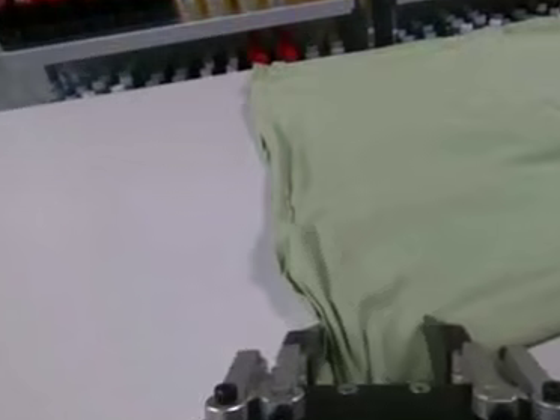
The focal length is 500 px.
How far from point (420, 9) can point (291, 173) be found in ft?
4.18

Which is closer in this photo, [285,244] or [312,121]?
[285,244]

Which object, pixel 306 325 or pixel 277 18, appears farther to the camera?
pixel 277 18

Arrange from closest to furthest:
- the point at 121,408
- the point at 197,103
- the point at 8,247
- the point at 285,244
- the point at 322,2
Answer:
the point at 121,408 → the point at 285,244 → the point at 8,247 → the point at 197,103 → the point at 322,2

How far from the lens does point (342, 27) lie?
4.695ft

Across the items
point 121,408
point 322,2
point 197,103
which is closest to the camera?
point 121,408

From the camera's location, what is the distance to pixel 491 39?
1.729 ft

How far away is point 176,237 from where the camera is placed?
1.192 ft

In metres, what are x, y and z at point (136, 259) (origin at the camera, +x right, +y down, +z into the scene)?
(-0.096, 0.034, 0.351)

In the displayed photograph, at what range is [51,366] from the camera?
29.1 cm

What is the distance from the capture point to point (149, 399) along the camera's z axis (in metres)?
0.26

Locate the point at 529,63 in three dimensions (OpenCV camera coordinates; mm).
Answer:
(249, -146, 466)

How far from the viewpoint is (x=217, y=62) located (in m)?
1.45

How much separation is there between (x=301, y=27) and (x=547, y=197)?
127.8 centimetres

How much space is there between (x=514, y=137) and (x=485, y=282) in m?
0.16

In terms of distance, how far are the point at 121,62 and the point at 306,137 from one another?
4.067ft

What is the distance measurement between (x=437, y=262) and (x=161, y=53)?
1398 millimetres

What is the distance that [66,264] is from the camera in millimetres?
365

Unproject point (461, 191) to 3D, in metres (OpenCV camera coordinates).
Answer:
(0.125, -0.013, 0.328)

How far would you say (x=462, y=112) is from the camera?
16.43 inches

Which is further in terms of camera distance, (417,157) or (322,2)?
(322,2)

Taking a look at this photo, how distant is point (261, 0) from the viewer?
124.8 cm

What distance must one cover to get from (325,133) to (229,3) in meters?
0.94
